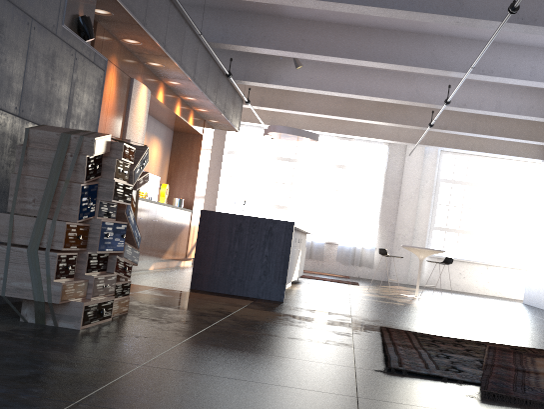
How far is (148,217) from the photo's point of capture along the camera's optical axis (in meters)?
12.8

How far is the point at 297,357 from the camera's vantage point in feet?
18.4

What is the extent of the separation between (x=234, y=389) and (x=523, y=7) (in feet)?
23.5

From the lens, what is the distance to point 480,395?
16.4 feet

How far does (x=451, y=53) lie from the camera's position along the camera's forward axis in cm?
1279

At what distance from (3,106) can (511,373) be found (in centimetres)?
389

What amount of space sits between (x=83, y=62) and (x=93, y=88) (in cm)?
40

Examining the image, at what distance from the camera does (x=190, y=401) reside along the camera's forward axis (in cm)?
371

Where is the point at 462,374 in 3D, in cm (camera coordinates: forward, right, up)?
(568, 124, -110)

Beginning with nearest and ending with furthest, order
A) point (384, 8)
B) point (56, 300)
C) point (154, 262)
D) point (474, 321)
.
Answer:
point (56, 300), point (384, 8), point (474, 321), point (154, 262)

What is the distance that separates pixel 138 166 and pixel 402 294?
11.1 metres

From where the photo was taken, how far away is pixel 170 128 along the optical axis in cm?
1590

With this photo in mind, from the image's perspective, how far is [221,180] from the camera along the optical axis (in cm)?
2180

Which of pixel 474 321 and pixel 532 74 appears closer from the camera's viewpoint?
pixel 474 321

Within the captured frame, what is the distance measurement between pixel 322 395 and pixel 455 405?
0.75 meters

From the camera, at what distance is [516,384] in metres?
5.38

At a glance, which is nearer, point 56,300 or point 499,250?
point 56,300

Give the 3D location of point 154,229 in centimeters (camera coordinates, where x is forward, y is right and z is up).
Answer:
(1326, -176, -38)

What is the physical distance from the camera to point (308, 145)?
24.3m

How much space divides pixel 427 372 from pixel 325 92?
35.8 feet

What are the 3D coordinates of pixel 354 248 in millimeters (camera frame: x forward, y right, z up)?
(23989, 2257, -1198)

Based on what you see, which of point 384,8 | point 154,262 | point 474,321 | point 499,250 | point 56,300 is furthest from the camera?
point 499,250

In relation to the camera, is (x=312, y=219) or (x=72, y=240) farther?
(x=312, y=219)
